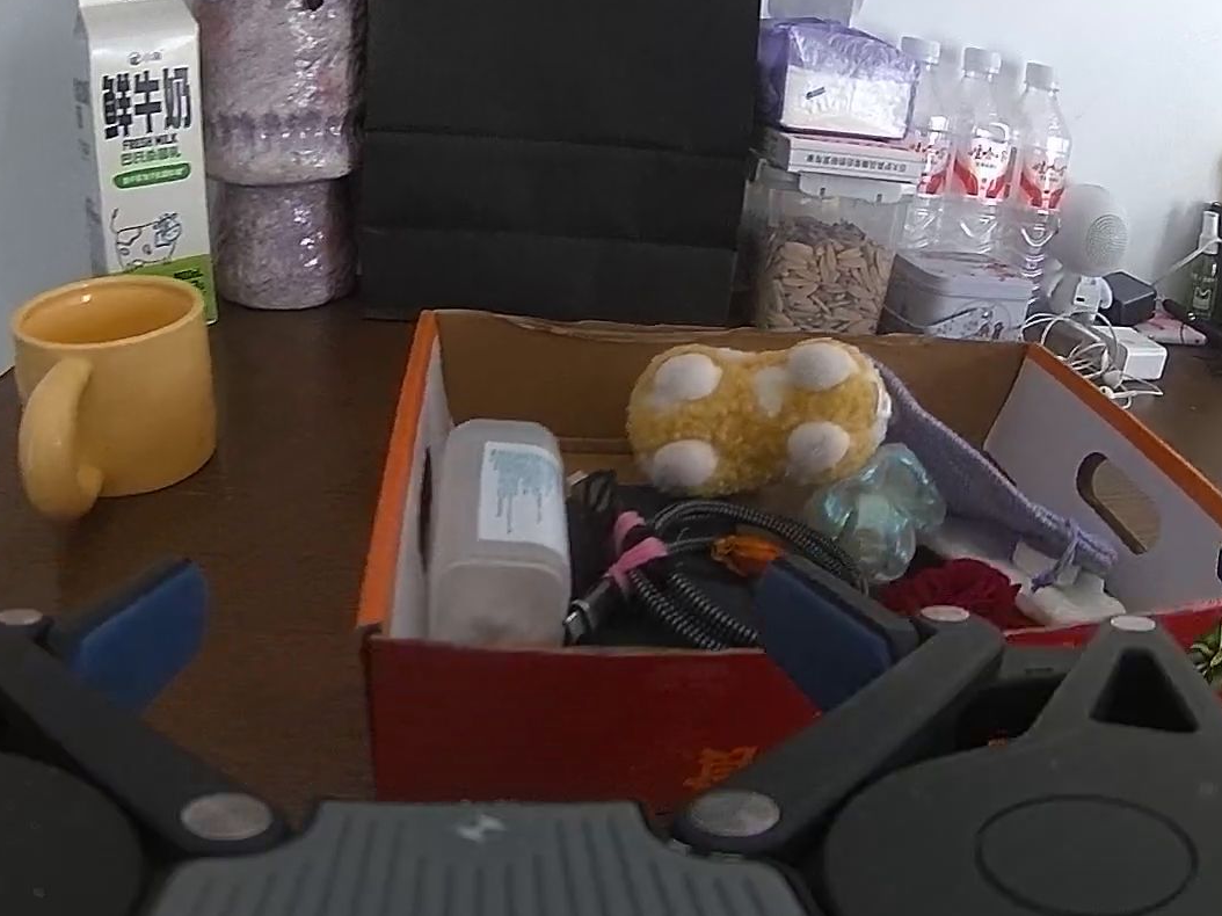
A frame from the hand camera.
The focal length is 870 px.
**Question:** Camera-to-purple knitted pouch range in cm? A rough figure will do. Reply in plain English.
**Answer:** Looking through the camera, the purple knitted pouch is about 29 cm away.

**Question:** How much jaw opening does the yellow plush toy require in cm? A rough figure will do. Reply in plain English.
**Answer:** The breadth of the yellow plush toy is about 5 cm.

**Question:** Depth-wise, the yellow plush toy or the black paper bag: which comes first? Reply in plain English.
**Answer:** Depth-wise, of the yellow plush toy and the black paper bag, the nearer is the yellow plush toy.

**Question:** Please tell me the depth of the white plastic container as seen from the camera. (in cm) A rough figure will do. Reply in plain English.
**Answer:** The depth of the white plastic container is 25 cm.

**Question:** At what distance from the camera does the yellow mug appear in cm? A rough figure will do. Reply in plain English.
**Answer:** In camera coordinates, the yellow mug has a depth of 35 cm.

**Question:** Of the green crinkled ball and the milk carton, which is a longer way from the camera? Reply in plain English.
**Answer:** When the green crinkled ball and the milk carton are compared by camera distance, the farther is the milk carton.

